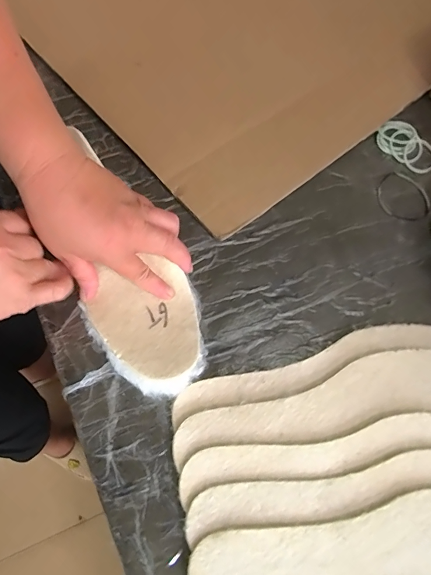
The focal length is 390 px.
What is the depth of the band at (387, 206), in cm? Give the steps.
Edge pixels: (376, 197), (429, 197)
Real span ≈ 6.0 cm
Apparent span = 429 - 376 = 53 px
Depth = focal length * real span / apparent span = 390 * 6.0 / 53 = 44.2 cm
